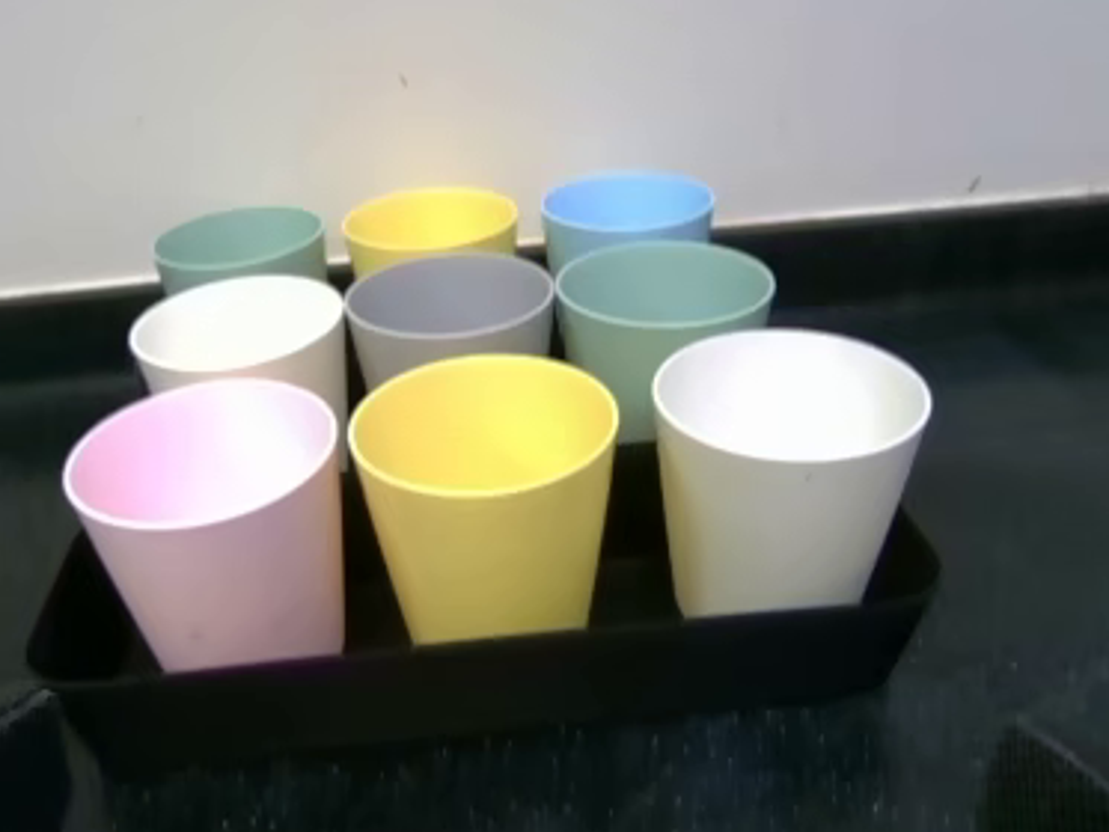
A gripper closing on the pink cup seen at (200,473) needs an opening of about 6 centimeters.
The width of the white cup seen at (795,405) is 6 centimeters.
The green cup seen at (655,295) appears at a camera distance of 38 centimeters.
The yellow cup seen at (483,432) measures 6 centimeters across.
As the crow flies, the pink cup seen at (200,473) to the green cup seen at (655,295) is 19 centimeters.
